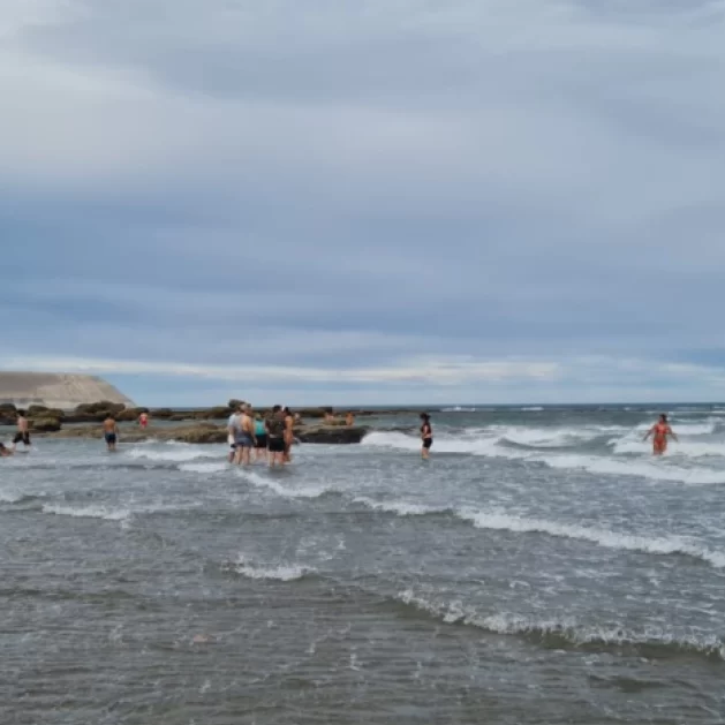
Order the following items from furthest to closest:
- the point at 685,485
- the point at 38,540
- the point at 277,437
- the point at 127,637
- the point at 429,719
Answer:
the point at 277,437 > the point at 685,485 > the point at 38,540 > the point at 127,637 > the point at 429,719

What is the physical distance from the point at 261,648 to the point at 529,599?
9.68ft

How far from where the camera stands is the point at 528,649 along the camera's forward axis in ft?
22.2

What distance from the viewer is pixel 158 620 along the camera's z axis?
757cm

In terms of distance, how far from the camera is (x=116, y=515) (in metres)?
14.6

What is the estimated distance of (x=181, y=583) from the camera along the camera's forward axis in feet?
29.9

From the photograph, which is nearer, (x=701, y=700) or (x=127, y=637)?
(x=701, y=700)

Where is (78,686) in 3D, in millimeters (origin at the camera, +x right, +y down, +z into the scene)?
(-1918, 2193, 5763)

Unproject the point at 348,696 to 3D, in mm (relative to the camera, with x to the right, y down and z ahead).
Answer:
(-91, 2194, 5618)

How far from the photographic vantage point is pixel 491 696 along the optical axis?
18.5 ft

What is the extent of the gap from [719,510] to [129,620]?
12.1m

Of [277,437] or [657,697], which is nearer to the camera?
[657,697]

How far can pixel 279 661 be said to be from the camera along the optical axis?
640 cm

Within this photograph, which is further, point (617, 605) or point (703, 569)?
point (703, 569)

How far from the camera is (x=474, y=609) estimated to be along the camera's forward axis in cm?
801

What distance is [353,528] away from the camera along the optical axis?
1324cm

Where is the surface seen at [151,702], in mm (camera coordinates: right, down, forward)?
(-1353, 2182, 5469)

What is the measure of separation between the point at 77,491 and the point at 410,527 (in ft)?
29.7

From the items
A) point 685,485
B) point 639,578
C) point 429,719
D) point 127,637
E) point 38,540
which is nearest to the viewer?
point 429,719

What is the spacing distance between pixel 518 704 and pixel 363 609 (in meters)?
2.76

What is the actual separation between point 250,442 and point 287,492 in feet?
32.2

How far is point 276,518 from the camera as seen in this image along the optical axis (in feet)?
47.5

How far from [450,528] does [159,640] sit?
273 inches
